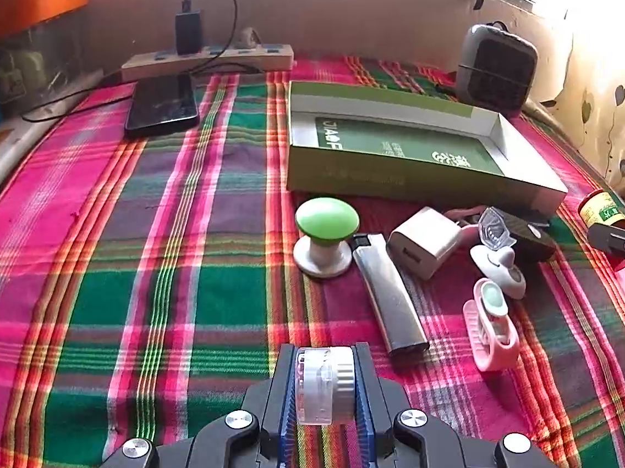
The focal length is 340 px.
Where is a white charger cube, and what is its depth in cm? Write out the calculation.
Location: (423, 243)
Edge pixels: (404, 222), (445, 261)
Span in pixels = sqrt((445 - 404)^2 + (261 - 222)^2) = 57 px
Actual span ≈ 3.3 cm
Distance = focal length * actual span / span in pixels = 340 * 3.3 / 57 = 19.7 cm
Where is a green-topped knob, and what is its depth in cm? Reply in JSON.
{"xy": [325, 237], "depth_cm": 16.6}
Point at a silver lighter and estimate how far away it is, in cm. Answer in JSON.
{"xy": [390, 303], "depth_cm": 17.0}
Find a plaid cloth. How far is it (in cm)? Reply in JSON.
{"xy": [113, 289], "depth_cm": 16.5}
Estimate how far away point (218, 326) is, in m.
0.161
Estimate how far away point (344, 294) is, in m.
0.182
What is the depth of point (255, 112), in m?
0.315
